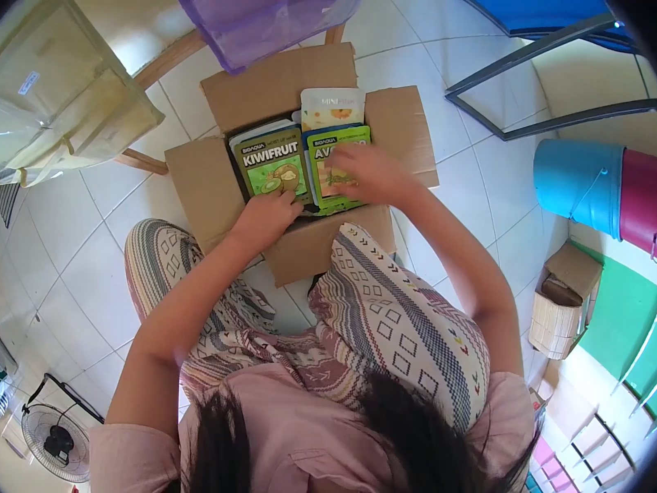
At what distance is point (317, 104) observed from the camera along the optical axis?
0.374m

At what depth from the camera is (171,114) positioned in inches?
16.11

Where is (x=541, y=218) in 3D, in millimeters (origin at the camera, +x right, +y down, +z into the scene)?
(807, -112, 697)

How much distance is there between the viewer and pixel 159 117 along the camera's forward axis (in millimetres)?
264

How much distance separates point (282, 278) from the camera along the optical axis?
0.470 metres

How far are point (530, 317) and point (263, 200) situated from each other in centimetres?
118.6

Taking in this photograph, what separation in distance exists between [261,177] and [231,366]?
32.8 centimetres

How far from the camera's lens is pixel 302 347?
35.6cm

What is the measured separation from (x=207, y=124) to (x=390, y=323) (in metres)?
0.480

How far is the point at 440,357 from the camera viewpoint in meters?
0.178

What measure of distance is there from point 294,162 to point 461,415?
423mm

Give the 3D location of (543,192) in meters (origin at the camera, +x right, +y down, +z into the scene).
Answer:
(0.805, -0.207, 0.667)

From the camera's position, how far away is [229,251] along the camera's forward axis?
333mm

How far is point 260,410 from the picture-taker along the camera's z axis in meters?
0.167

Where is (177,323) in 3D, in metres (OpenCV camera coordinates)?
(-0.186, 0.095, 0.261)

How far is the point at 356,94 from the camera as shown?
0.380m
